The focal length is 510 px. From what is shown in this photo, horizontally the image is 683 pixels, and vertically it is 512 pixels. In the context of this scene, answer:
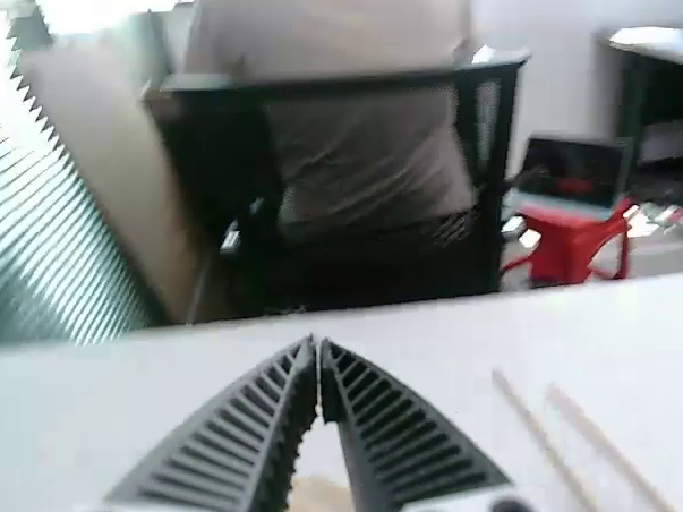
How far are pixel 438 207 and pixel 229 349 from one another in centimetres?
41.7

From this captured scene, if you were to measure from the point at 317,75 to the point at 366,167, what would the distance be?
0.468 ft

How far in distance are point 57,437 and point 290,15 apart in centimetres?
48.6

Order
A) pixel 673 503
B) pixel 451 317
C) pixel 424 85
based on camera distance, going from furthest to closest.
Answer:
pixel 424 85
pixel 451 317
pixel 673 503

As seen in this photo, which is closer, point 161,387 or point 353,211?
point 161,387

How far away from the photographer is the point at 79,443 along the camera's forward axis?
1.263 ft

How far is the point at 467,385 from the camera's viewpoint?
0.400 meters

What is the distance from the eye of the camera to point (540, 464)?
0.351 m

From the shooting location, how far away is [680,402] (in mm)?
379

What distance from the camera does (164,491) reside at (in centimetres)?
7.9

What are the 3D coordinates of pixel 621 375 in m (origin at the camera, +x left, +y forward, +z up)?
(-0.213, 0.397, -0.091)

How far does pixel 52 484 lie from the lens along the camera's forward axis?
1.189ft

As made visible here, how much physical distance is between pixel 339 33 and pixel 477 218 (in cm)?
34.0

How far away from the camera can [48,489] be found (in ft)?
1.177

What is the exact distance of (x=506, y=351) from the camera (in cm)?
42.1

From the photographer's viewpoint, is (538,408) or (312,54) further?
(312,54)

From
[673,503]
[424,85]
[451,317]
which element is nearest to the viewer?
[673,503]

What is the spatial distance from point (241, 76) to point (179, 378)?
0.385 m

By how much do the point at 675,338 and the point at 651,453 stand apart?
0.115 m

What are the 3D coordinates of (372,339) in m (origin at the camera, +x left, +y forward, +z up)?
(-0.026, 0.438, -0.071)

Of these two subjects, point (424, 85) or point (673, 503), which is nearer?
point (673, 503)

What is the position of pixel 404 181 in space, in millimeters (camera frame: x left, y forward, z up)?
(-89, 717, 104)

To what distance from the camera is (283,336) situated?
461 mm
